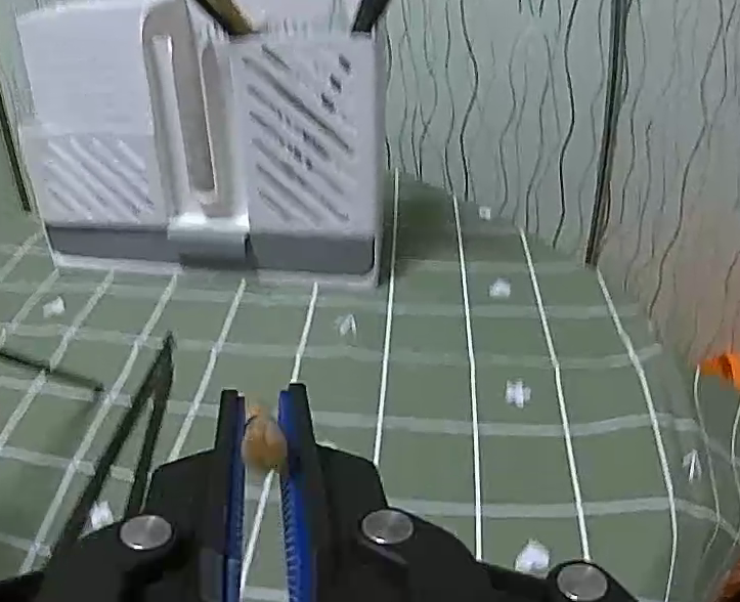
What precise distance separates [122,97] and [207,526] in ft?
1.125

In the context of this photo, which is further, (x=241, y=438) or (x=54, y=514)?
(x=54, y=514)

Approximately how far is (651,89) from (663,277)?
0.735 ft

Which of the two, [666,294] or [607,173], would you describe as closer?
[607,173]

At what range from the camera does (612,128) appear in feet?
2.039

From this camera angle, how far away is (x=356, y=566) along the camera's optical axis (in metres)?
0.080

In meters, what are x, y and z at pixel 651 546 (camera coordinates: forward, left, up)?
(0.251, -0.132, -0.110)

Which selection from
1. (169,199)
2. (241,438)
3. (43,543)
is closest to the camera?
(241,438)

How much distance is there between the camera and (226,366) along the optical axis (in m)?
0.348

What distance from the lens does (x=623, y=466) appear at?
0.287 m

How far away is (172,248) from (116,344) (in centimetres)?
8.2

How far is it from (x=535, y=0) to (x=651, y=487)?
49.8cm

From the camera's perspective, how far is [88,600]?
0.063 m

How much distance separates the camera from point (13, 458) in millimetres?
281

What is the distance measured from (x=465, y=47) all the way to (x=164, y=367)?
1.569ft

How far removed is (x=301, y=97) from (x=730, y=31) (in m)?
0.473

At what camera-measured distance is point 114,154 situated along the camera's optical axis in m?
0.368

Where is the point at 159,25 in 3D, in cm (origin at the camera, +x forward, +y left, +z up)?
(33.3, 12.1, 16.4)

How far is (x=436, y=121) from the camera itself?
69.3cm

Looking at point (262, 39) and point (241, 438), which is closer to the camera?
point (241, 438)

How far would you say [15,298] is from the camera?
394mm

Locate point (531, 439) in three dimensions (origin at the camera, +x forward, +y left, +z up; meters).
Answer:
(0.306, -0.083, -0.070)

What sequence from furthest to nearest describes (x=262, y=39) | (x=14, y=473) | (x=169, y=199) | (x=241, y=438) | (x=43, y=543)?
(x=169, y=199)
(x=262, y=39)
(x=14, y=473)
(x=43, y=543)
(x=241, y=438)
